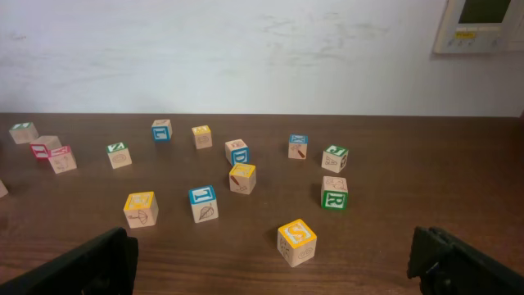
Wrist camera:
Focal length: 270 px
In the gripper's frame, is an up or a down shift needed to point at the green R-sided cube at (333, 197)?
down
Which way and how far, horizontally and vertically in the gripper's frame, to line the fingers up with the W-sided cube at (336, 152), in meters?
right by 0.116 meters, down by 0.108 meters
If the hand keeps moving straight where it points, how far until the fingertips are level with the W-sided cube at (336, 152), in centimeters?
approx. 29.8 centimeters
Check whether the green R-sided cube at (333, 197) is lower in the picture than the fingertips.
no
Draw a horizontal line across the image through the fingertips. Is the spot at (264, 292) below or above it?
below
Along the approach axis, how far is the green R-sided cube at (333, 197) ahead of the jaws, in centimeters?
approx. 20.9 centimeters
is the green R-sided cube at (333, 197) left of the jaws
no
